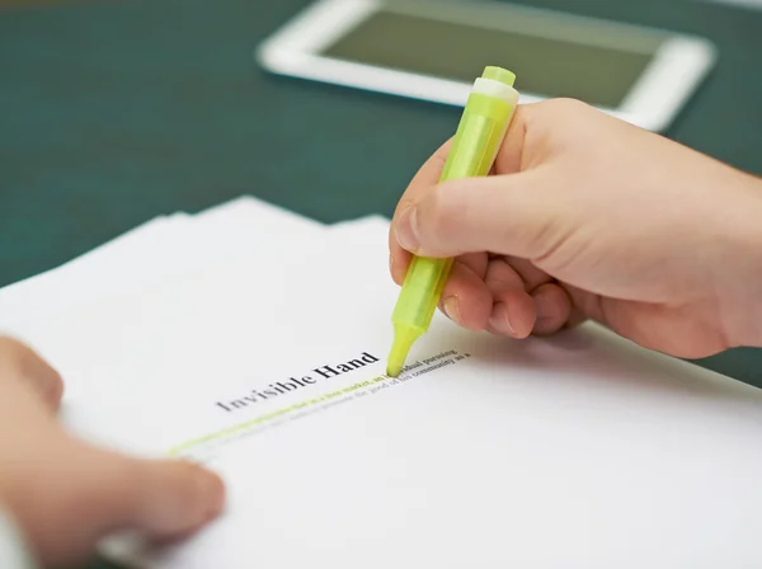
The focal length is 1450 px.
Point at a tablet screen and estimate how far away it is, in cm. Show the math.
Position in the image: (514, 51)
Edge pixels: (324, 48), (647, 66)
Span in pixels = sqrt((647 - 324)**2 + (66 - 48)**2) = 324 px
True span ~ 16.8 cm
Distance from the camera = focal length * true span / span in pixels = 1450 * 16.8 / 324 = 75.2 cm
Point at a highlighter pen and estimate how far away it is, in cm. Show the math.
Position in the image: (457, 164)
Edge pixels: (389, 375), (503, 70)
Span in pixels = sqrt((503 - 389)**2 + (375 - 70)**2) = 326 px
True span ~ 11.1 cm
Distance from the camera = focal length * true span / span in pixels = 1450 * 11.1 / 326 = 49.4 cm
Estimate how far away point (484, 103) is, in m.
0.49
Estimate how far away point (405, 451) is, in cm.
45.2
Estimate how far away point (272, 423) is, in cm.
45.9
